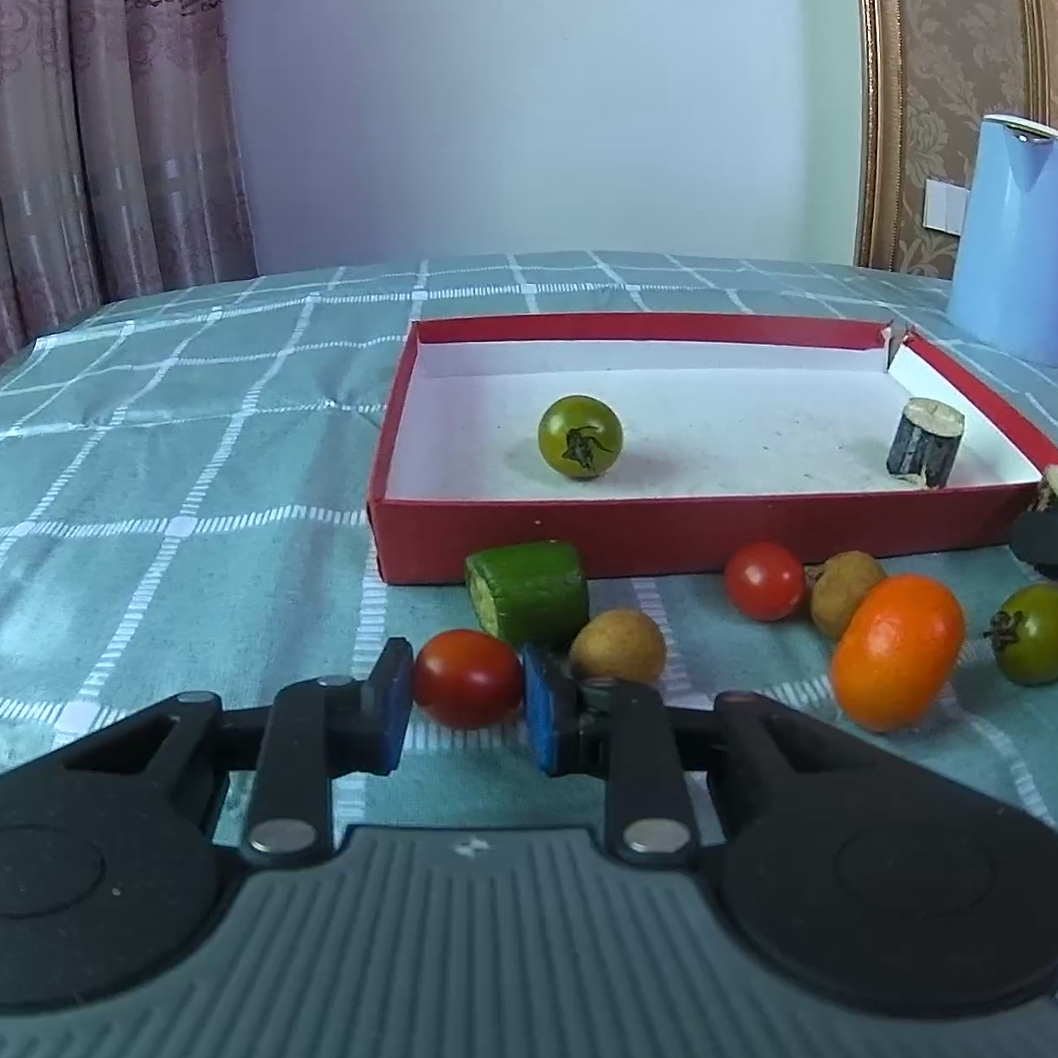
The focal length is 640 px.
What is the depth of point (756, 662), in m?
0.174
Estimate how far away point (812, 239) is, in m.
0.991
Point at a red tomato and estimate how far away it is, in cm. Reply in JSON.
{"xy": [467, 676], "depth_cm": 14.0}
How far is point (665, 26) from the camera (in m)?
0.857
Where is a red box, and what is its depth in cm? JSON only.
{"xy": [757, 425], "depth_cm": 29.7}
